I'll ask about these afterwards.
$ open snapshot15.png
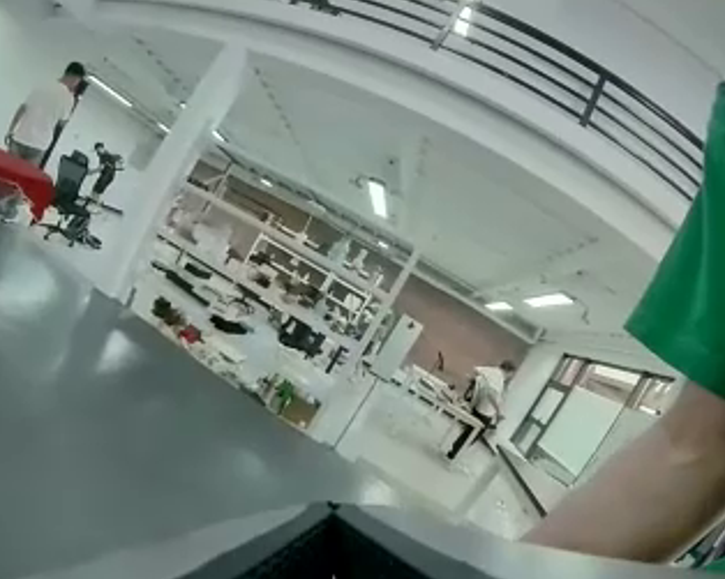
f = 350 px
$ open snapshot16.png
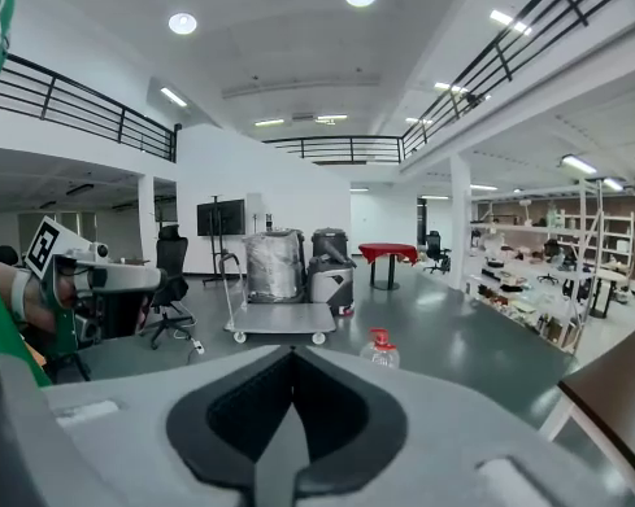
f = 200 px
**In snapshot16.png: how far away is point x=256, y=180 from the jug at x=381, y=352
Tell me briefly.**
I get 3.79 meters.

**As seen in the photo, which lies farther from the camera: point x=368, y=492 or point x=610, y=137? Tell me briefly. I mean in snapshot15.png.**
Point x=610, y=137 sits farther back.

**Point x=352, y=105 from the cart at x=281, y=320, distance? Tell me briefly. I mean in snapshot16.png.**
About 8.27 meters apart.

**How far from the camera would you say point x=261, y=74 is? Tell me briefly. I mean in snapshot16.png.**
The camera is 4.85 meters from point x=261, y=74.

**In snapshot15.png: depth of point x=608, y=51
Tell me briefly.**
The depth is 2.58 meters.

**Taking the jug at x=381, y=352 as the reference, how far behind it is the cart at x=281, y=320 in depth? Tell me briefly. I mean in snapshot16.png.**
0.88 meters, approximately.

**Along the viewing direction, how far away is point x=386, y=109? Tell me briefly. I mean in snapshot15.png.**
Roughly 2.53 meters.

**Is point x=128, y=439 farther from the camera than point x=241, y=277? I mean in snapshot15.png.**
No

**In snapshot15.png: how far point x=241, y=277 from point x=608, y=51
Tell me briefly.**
About 3.80 meters, straight-line.

